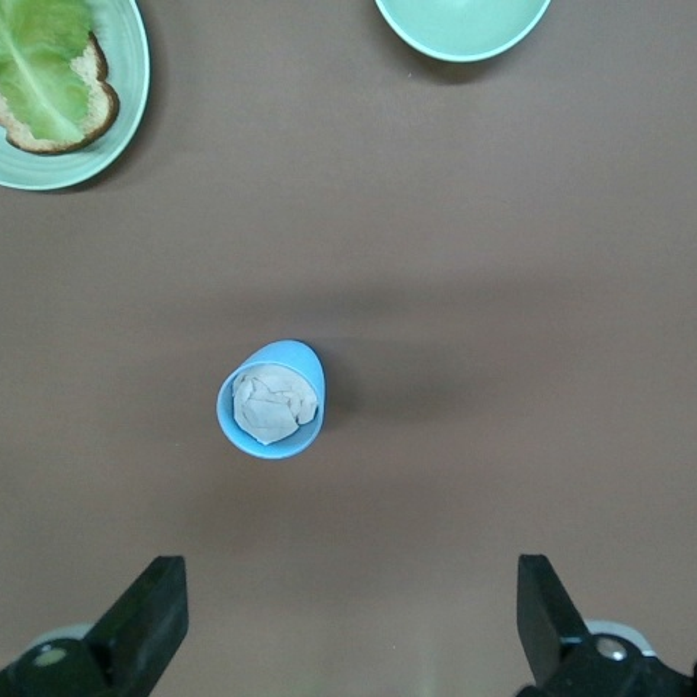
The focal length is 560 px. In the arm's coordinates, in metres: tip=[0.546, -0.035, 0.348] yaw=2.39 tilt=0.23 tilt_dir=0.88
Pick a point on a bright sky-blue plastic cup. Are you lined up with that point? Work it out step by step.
Bright sky-blue plastic cup: pixel (289, 355)
Going straight down, the gripper lands at: (370, 300)
Offset right in the picture ≈ -0.064 m
Offset up in the picture ≈ -0.028 m
Picture right, in the arm's axes = (cos(yaw), sin(yaw)) = (cos(2.39), sin(2.39)) = (-0.731, 0.683)
Picture up, in the arm's axes = (-sin(yaw), cos(yaw)) = (-0.683, -0.731)
Move = offset right × picture right + offset up × picture up = -0.064 × (-0.731, 0.683) + (-0.028) × (-0.683, -0.731) = (0.066, -0.023) m
Goal = tip + move = (0.546, -0.035) + (0.066, -0.023) = (0.612, -0.058) m
Length of the move = √(0.066² + (-0.023)²) = 0.070 m
Lined up (within 0.02 m)? 0.070 ≥ 0.02, so no
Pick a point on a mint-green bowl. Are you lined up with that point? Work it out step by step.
Mint-green bowl: pixel (450, 29)
Going straight down, the gripper lands at: (370, 300)
Offset right in the picture ≈ 0.069 m
Offset up in the picture ≈ 0.211 m
Picture right, in the arm's axes = (cos(yaw), sin(yaw)) = (cos(2.39), sin(2.39)) = (-0.731, 0.683)
Picture up, in the arm's axes = (-sin(yaw), cos(yaw)) = (-0.683, -0.731)
Move = offset right × picture right + offset up × picture up = 0.069 × (-0.731, 0.683) + 0.211 × (-0.683, -0.731) = (-0.195, -0.107) m
Goal = tip + move = (0.546, -0.035) + (-0.195, -0.107) = (0.351, -0.142) m
Length of the move = √((-0.195)² + (-0.107)²) = 0.222 m
Lined up (within 0.02 m)? 0.222 ≥ 0.02, so no
